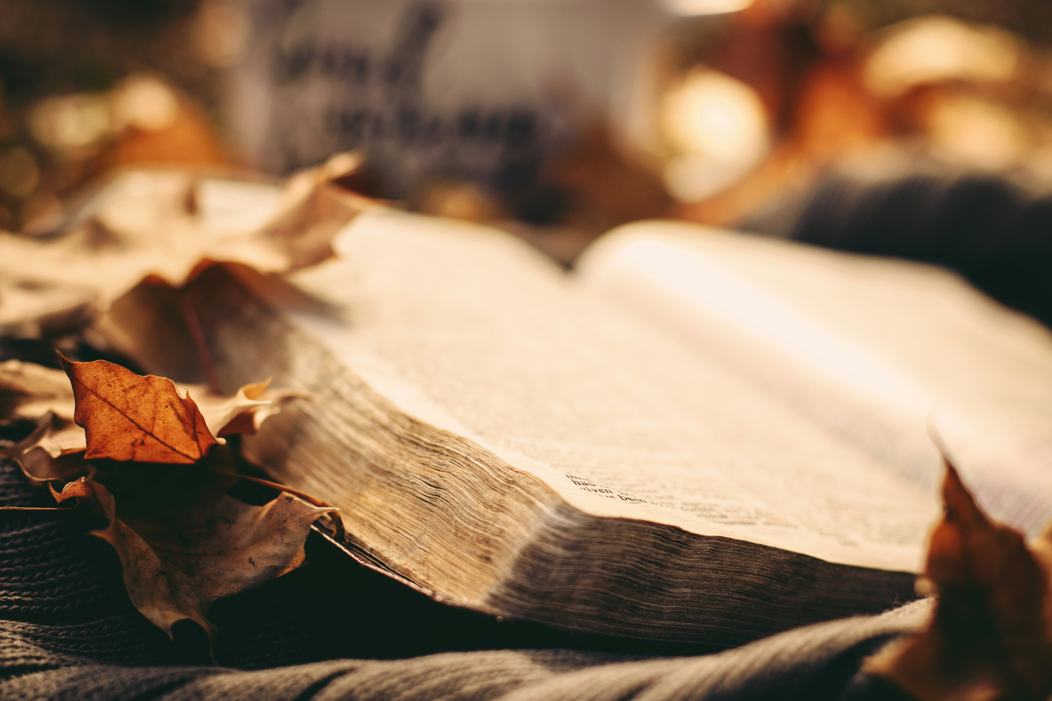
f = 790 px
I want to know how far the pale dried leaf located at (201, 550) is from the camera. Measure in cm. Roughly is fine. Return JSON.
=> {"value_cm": 21}
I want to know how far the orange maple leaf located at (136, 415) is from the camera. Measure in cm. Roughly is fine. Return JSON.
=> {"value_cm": 21}
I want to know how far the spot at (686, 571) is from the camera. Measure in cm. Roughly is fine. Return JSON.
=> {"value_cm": 20}
